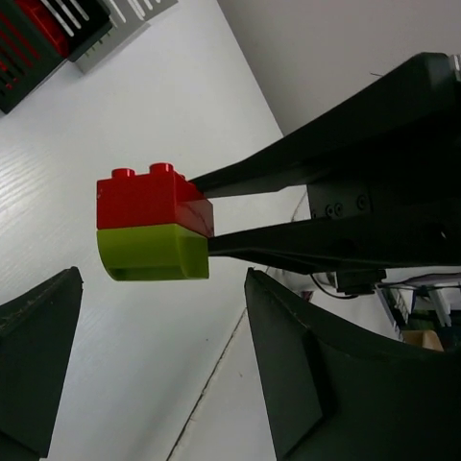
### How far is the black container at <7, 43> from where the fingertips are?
About 24.5 cm.

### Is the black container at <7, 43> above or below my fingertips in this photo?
Above.

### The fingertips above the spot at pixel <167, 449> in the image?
Yes.

